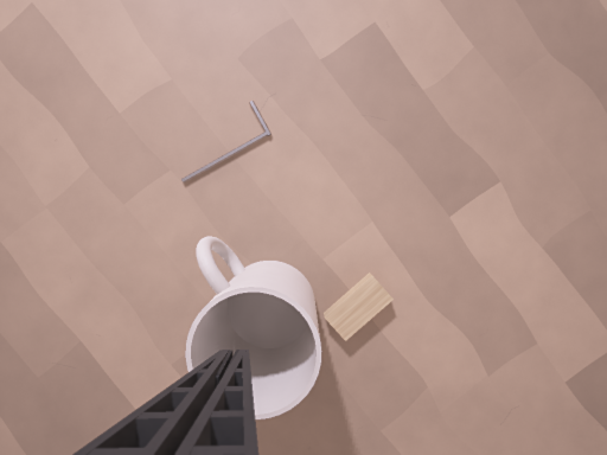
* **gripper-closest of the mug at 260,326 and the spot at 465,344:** The mug at 260,326.
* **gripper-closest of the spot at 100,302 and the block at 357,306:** The block at 357,306.
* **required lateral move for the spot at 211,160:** Left.
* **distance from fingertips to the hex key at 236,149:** 21 cm.
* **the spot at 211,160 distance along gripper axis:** 18 cm.
